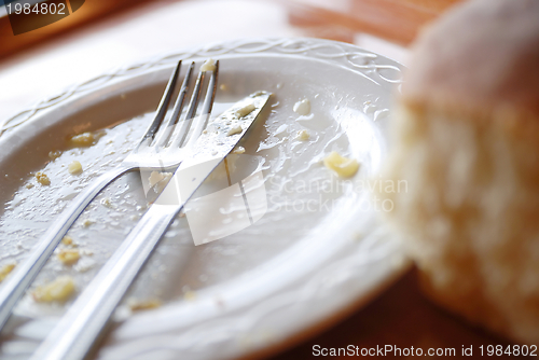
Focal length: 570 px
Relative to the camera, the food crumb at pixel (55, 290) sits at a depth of 7 inches.
